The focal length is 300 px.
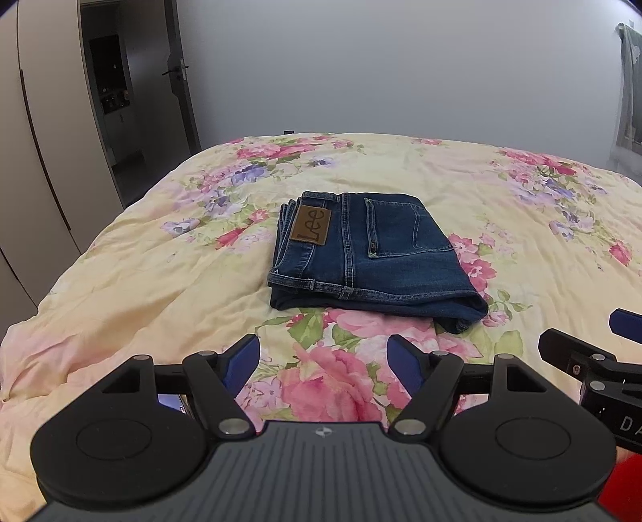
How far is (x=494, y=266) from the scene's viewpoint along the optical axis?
41.2cm

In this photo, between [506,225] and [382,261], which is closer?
[382,261]

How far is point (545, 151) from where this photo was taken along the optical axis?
60.85 inches

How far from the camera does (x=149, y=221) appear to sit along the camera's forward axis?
0.578m

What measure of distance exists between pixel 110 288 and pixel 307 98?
6.454 ft

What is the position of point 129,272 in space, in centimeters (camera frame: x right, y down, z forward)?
(-32.8, 0.8, 43.4)

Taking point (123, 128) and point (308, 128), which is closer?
point (308, 128)

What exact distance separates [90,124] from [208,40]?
3.865ft

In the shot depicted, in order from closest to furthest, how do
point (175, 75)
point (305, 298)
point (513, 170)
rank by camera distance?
point (305, 298), point (513, 170), point (175, 75)

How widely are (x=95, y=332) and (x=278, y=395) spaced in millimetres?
278

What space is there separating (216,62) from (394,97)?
1.407m

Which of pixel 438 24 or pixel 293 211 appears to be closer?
pixel 293 211

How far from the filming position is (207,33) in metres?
1.681

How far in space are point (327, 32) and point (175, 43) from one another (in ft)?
3.561

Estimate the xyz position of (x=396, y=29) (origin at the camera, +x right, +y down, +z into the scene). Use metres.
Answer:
(0.468, -1.511, 1.408)

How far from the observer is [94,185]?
4.461ft

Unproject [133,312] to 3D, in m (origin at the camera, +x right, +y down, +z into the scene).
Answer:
(-0.267, 0.063, 0.360)

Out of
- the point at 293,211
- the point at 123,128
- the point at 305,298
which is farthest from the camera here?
the point at 123,128

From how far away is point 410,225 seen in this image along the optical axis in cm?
46.3

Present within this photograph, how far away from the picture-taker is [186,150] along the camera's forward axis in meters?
2.102

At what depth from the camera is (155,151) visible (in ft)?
7.382

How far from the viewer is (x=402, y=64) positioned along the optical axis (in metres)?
1.558

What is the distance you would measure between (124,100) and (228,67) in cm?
262.6
